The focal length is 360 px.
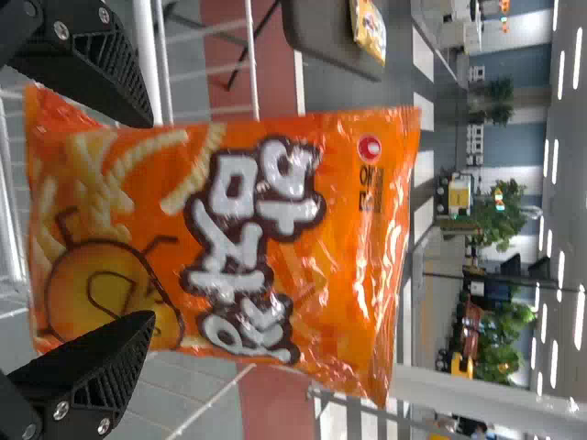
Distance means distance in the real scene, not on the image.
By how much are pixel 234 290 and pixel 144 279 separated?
0.164ft

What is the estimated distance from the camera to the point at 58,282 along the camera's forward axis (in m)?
0.20

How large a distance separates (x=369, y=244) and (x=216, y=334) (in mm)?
97

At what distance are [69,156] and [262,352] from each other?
150mm

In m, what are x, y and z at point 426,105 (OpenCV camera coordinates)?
(2.088, -1.830, 5.857)

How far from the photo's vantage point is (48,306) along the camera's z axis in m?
0.20

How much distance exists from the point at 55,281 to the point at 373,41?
1.16 meters

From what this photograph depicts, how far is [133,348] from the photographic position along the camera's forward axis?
5.35 inches

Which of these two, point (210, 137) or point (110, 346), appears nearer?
point (110, 346)

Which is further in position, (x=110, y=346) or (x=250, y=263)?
(x=250, y=263)

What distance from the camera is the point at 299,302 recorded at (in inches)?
7.65

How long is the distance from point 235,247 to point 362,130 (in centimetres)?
9.4

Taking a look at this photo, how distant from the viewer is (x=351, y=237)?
0.642ft

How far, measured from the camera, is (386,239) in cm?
20.2

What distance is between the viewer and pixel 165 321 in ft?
0.65

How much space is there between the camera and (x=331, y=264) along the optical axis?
19.3 centimetres

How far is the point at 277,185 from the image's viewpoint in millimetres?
191

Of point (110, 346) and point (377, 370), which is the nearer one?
point (110, 346)

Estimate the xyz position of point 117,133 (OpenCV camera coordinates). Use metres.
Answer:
(-0.098, -0.046, 0.195)

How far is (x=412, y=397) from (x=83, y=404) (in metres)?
0.19

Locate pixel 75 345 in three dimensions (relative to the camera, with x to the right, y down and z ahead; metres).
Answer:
(-0.077, 0.044, 0.124)
